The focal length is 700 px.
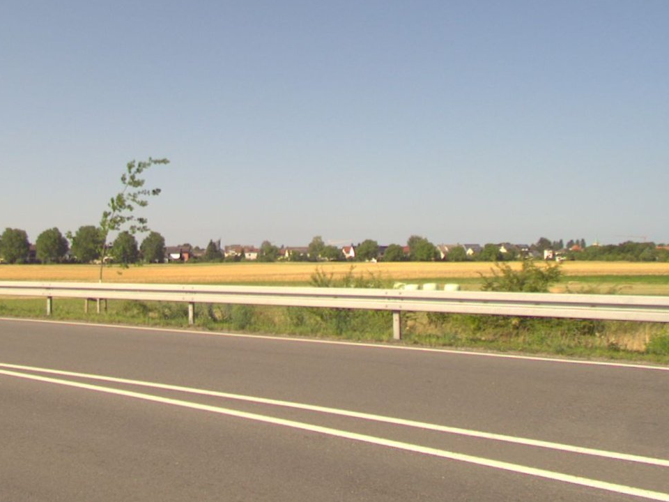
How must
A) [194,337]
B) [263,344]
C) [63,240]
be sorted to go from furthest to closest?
[63,240]
[194,337]
[263,344]

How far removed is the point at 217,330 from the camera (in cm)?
1215

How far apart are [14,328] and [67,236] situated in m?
7.03

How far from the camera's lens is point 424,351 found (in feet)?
32.2

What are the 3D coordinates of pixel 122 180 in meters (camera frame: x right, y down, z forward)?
(-6.23, -2.02, 19.65)

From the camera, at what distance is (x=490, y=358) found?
9.20 metres

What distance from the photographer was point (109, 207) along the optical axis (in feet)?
63.8

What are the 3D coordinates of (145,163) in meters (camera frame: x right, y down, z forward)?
(-5.50, -2.49, 19.68)

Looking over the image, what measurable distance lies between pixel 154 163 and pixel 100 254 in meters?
3.03

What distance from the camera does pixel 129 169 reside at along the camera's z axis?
772 inches

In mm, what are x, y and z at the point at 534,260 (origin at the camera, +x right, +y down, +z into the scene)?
(7104, 314, 27148)

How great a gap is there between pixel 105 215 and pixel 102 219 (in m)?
0.48

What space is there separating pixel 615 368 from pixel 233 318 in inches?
261

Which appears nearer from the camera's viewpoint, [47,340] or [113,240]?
[47,340]

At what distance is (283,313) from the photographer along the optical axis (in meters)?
13.0

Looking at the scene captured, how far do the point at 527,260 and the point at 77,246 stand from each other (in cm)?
1601

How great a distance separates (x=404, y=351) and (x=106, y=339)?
4.77 meters

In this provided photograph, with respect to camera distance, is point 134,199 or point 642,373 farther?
point 134,199

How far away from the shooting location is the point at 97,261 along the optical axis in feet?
64.1

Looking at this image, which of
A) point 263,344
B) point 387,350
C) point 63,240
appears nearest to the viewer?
point 387,350

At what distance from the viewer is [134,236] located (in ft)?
65.6

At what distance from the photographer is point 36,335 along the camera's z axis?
11.5 m
